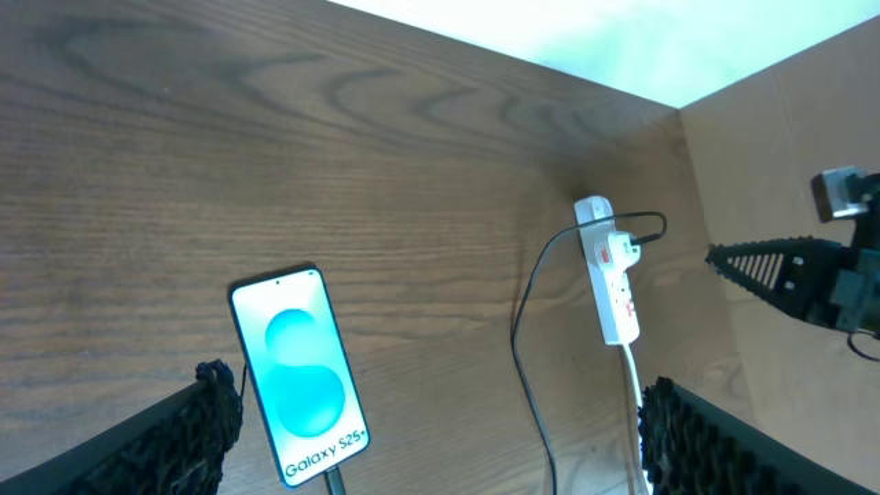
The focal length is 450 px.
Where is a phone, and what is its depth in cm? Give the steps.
Position in the image: (279, 300)
Opposite edges: (271, 273), (328, 468)
Size in pixels = √((328 − 271)² + (468 − 273)²) = 203 px
Actual size ≈ 16.0 cm
Depth = focal length × actual size ÷ size in pixels = 450 × 16.0 ÷ 203 = 35.5 cm
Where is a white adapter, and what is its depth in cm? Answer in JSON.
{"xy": [612, 253], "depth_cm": 57.2}
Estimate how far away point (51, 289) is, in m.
0.277
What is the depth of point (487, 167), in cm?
54.1
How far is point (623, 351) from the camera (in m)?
0.630
